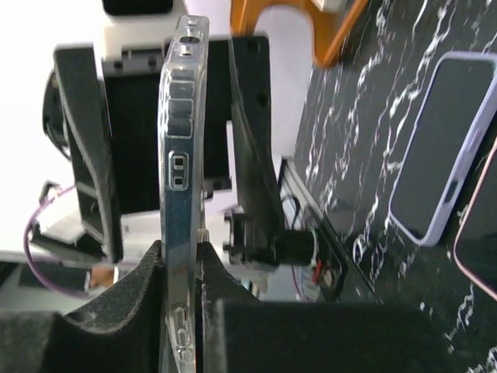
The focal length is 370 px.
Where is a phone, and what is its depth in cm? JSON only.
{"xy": [473, 75], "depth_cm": 26.4}
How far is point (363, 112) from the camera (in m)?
0.462
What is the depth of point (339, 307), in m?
0.034
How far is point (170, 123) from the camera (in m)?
0.090
